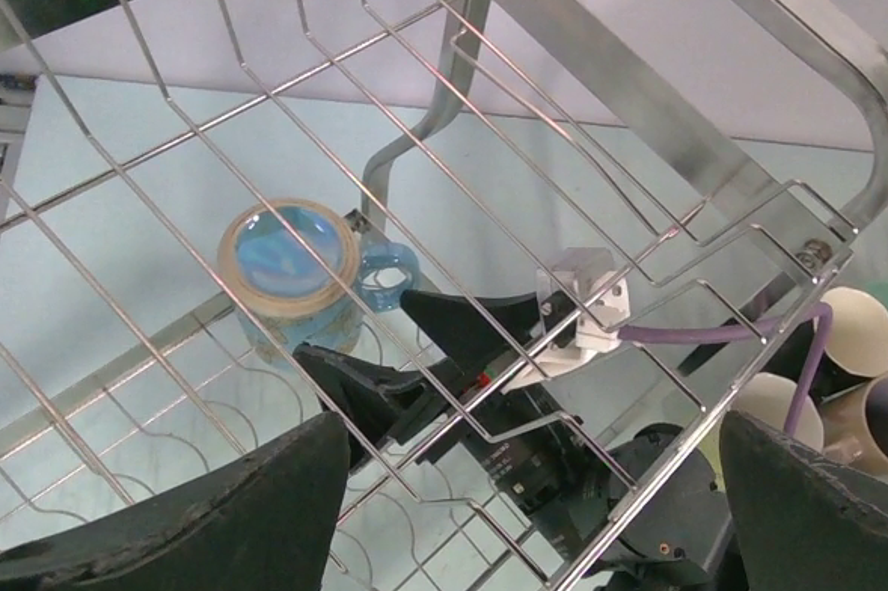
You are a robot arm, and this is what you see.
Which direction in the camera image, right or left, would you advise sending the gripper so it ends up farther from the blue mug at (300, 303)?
Right.

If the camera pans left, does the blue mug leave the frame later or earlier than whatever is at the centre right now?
Later.

